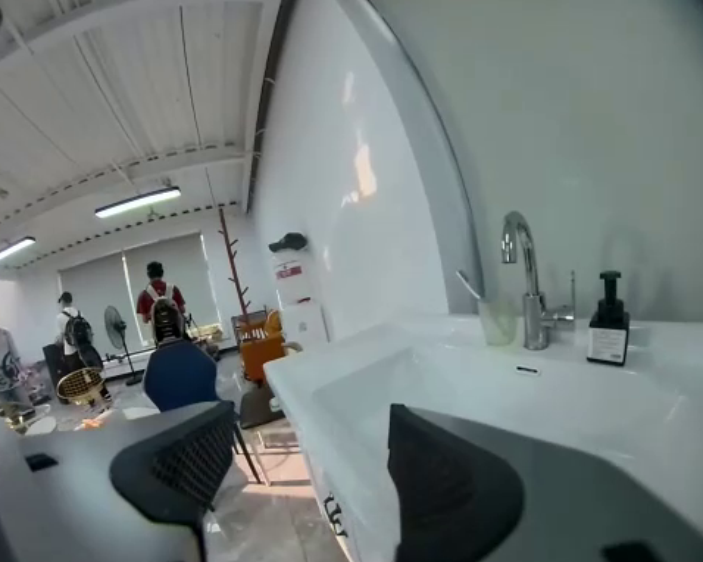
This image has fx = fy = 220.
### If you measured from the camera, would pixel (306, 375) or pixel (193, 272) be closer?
pixel (306, 375)

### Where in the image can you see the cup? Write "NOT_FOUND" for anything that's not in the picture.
(494, 319)

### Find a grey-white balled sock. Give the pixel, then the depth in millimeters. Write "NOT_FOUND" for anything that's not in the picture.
NOT_FOUND

